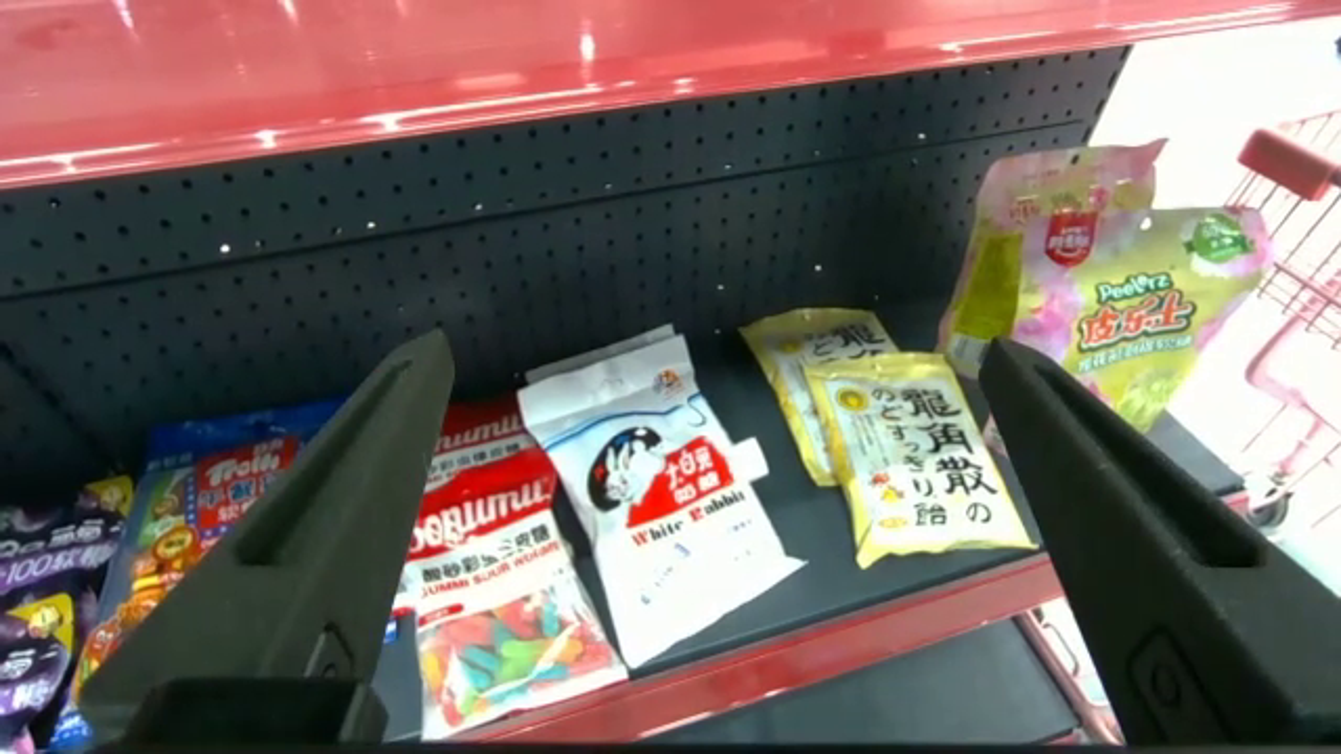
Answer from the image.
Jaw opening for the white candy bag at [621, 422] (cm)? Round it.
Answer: 12 cm
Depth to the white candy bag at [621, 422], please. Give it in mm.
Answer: 523 mm
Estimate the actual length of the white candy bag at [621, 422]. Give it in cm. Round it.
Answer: 21 cm
